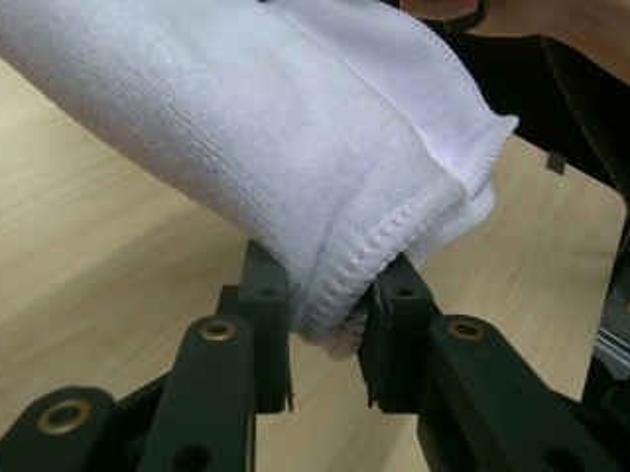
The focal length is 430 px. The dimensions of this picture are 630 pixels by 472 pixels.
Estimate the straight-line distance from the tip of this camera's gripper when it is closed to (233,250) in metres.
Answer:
0.201

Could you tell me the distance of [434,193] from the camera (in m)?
0.098

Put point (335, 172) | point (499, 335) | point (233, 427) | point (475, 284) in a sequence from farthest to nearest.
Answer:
point (475, 284) → point (335, 172) → point (499, 335) → point (233, 427)

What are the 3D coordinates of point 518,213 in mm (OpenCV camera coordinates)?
(200, -22, 439)

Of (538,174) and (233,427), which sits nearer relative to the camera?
(233,427)

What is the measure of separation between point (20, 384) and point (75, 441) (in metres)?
0.207

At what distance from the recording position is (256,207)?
0.300 ft

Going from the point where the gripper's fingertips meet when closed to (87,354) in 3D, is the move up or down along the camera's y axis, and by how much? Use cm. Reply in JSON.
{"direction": "down", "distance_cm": 5.9}

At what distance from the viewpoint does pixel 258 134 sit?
0.092 metres

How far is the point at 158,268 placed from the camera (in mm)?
278

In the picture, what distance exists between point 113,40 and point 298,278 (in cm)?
6.4

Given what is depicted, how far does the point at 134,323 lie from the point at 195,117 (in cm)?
19.6

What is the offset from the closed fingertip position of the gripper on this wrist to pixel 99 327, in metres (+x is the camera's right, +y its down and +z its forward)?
(-0.126, 0.046, 0.125)

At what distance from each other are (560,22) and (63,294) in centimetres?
32.8

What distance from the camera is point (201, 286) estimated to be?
0.278 metres

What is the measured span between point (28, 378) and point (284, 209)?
203 mm

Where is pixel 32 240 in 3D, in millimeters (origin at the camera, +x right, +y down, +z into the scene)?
(-184, 3, 262)

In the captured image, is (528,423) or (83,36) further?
(83,36)

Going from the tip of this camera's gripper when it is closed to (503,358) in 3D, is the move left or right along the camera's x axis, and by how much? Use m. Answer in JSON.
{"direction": "right", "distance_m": 0.028}

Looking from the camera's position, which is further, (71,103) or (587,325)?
(587,325)

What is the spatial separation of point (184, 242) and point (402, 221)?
0.767 feet

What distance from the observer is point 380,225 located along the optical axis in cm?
9.3

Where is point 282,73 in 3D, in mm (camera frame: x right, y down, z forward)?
(-8, -39, 102)

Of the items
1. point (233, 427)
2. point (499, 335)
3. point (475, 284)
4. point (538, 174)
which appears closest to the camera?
point (233, 427)

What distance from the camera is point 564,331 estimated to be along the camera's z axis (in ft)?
1.133

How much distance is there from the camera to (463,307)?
335 mm

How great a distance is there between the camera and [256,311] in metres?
0.077
